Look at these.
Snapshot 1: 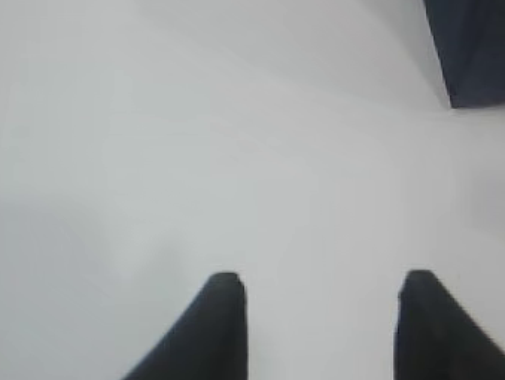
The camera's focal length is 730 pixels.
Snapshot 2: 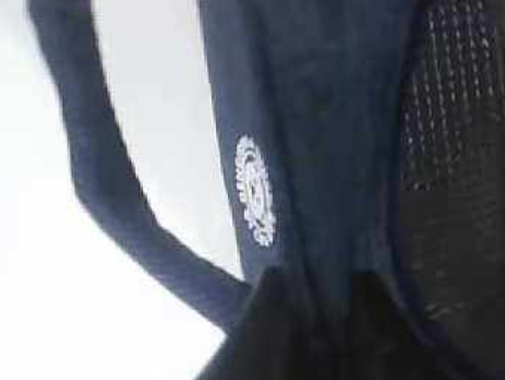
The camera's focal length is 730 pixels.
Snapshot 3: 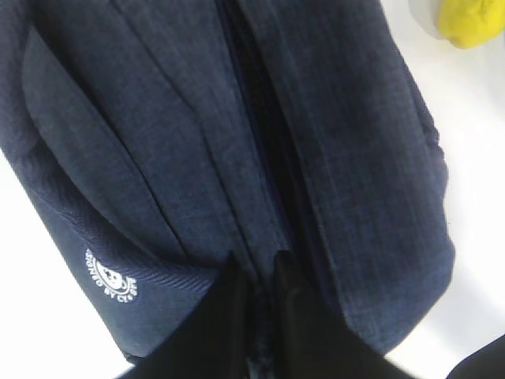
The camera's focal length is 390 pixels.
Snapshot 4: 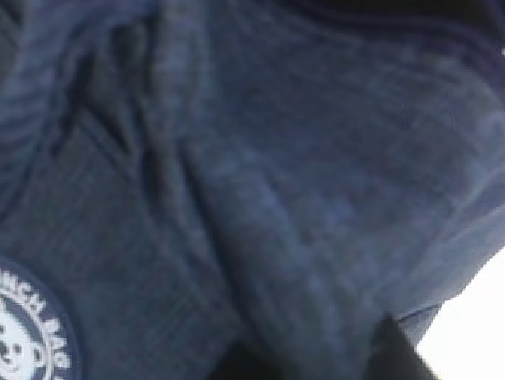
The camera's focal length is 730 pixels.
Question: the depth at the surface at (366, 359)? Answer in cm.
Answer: 9.0 cm

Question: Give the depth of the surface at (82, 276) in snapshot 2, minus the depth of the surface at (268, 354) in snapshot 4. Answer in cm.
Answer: 25.0 cm

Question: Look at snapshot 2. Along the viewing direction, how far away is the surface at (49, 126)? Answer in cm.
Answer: 32.6 cm

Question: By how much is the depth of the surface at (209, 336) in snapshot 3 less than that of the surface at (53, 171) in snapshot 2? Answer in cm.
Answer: 25.8 cm

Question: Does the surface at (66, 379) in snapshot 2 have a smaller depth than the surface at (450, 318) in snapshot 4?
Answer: no

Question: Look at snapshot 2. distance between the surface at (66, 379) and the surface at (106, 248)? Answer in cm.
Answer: 6.7 cm

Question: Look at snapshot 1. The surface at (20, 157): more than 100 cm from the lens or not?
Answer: no

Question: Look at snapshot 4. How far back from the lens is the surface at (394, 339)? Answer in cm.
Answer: 9.5 cm

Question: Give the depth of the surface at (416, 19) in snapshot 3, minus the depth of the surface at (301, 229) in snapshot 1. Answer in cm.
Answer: -12.5 cm

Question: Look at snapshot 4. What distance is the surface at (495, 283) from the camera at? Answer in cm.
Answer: 29.7 cm

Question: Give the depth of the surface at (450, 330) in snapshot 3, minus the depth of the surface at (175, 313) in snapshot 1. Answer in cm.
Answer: -6.8 cm

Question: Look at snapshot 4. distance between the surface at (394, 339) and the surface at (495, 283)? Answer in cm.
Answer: 21.8 cm

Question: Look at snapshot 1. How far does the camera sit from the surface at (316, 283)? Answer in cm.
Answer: 39.2 cm

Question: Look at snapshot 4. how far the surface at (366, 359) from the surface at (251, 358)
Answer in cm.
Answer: 1.4 cm

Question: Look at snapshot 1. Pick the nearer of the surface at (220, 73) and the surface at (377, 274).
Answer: the surface at (377, 274)

